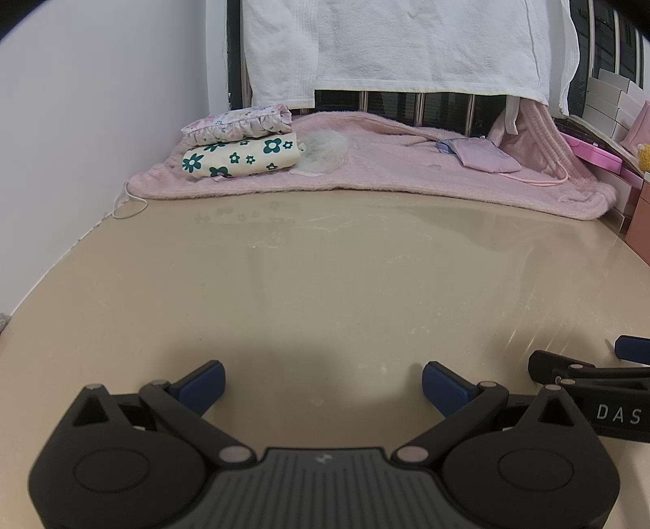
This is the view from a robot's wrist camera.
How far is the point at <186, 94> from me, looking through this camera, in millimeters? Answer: Looks like 526 millimeters.
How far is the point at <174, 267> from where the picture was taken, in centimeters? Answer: 24.2 centimeters, roughly.
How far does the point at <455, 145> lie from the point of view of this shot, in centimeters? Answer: Approximately 51.4 centimeters.
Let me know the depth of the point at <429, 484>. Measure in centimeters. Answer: I'd say 4.8 centimeters.
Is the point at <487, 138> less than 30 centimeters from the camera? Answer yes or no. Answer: No.
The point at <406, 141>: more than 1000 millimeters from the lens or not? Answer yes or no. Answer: No.
